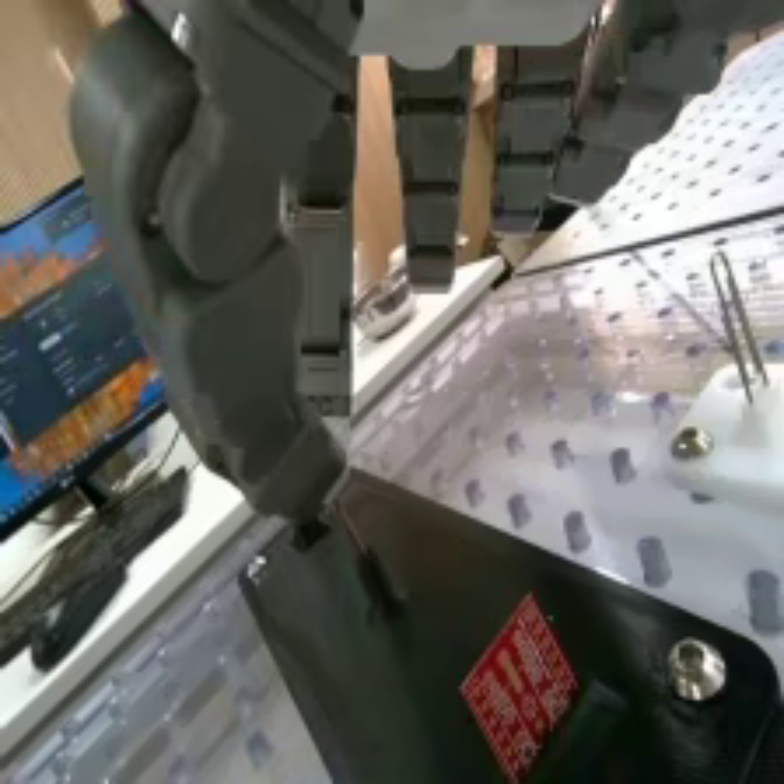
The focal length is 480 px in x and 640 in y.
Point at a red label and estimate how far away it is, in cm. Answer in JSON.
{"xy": [519, 687], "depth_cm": 8.9}
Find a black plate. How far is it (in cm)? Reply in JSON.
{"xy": [446, 603], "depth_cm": 13.6}
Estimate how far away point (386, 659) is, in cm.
13.2
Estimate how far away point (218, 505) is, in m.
0.583
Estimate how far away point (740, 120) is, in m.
0.352
